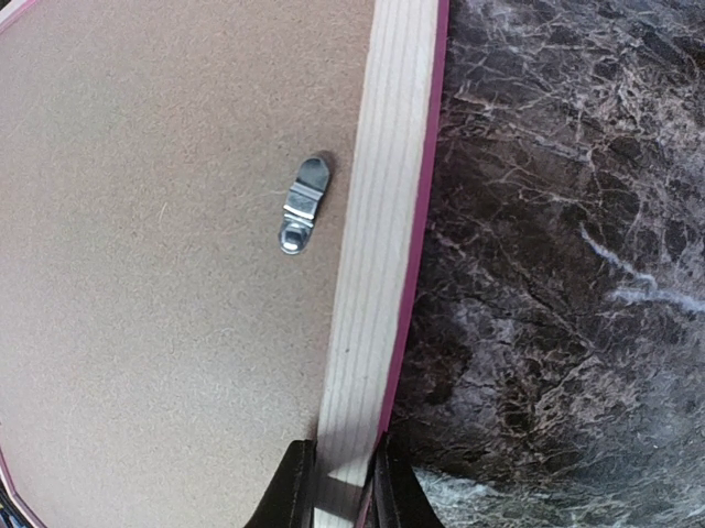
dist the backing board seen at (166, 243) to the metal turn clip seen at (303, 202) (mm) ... 48
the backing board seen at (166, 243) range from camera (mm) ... 109
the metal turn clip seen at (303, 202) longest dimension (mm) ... 26
